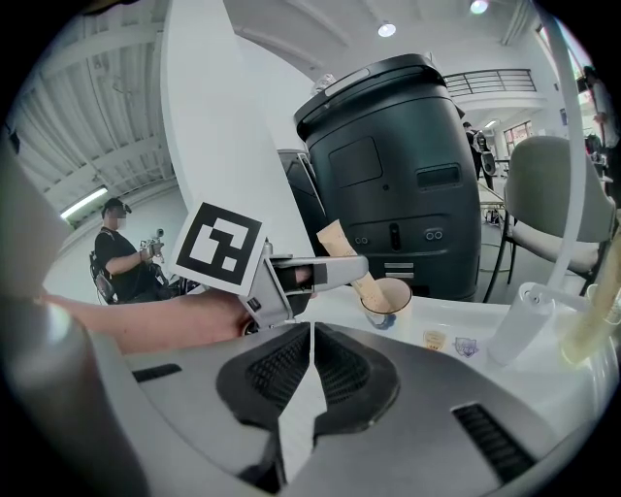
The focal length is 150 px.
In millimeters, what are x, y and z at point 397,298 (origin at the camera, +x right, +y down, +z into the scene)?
(125, 73, 194)

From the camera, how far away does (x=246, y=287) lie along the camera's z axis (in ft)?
0.302

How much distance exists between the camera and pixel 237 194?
0.277 metres

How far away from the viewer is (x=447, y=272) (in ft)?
1.191

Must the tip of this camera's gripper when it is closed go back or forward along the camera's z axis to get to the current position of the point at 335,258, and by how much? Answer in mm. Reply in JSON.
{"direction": "forward", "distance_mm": 45}

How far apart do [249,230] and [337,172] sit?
436mm

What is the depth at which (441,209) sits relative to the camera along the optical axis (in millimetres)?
314

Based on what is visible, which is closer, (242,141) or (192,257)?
(192,257)

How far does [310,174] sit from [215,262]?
0.852 metres

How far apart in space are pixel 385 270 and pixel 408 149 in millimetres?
385

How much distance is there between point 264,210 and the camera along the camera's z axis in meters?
0.325

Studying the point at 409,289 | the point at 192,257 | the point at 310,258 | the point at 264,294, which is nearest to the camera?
the point at 192,257

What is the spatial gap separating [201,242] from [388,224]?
0.462 m

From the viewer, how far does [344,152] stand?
0.397m

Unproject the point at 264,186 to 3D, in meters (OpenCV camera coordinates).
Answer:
(-0.115, -0.148, 0.323)

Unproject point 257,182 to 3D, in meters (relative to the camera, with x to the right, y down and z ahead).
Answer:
(-0.127, -0.153, 0.310)

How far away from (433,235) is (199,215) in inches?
19.86

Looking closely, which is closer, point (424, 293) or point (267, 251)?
point (267, 251)

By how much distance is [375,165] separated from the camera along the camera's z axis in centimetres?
36.3

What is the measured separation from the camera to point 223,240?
91 millimetres

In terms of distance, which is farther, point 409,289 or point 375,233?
point 375,233

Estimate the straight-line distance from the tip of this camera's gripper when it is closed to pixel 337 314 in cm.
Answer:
23.8

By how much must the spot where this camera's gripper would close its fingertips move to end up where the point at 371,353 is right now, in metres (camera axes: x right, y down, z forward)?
(0.035, -0.003, -0.048)

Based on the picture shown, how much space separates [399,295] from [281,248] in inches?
10.83

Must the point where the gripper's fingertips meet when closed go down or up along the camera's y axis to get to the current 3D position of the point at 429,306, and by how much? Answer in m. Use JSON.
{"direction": "down", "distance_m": 0.050}

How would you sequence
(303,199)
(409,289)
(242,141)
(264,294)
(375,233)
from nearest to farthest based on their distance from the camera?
(264,294) < (409,289) < (242,141) < (375,233) < (303,199)

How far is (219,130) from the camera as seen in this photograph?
233mm
